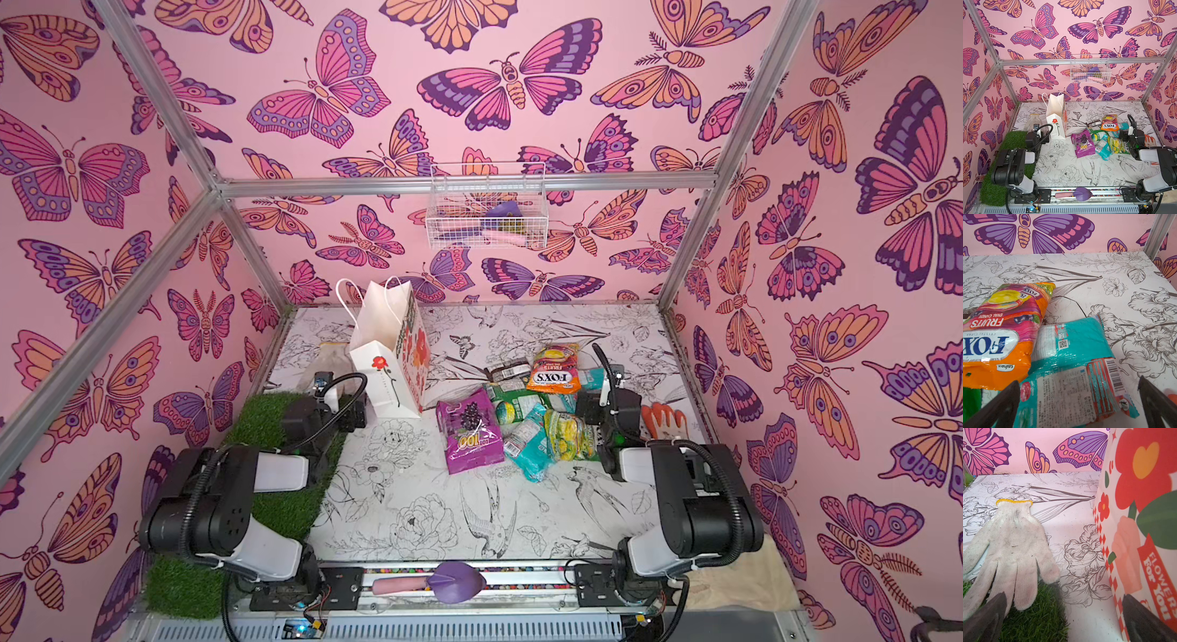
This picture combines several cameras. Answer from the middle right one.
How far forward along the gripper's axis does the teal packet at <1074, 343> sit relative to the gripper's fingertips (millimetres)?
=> approx. 61 mm
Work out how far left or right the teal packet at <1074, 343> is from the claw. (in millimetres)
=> 5 mm to the left
